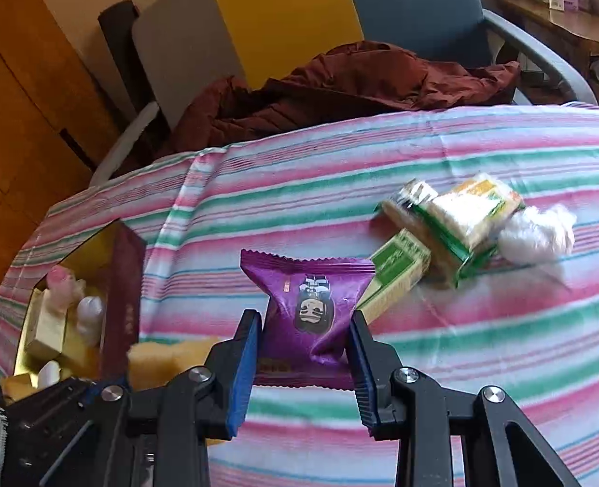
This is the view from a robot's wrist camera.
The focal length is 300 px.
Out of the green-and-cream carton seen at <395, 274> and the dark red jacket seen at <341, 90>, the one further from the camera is the dark red jacket.
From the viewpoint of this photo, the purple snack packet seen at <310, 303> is 0.11 metres away.
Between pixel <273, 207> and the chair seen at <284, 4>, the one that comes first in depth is pixel <273, 207>.
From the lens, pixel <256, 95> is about 0.50 metres away.
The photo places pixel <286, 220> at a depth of 0.30 metres.
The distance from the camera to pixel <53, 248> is 0.54 metres.
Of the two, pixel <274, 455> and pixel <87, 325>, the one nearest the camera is pixel <274, 455>.
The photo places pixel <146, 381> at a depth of 0.15 metres.
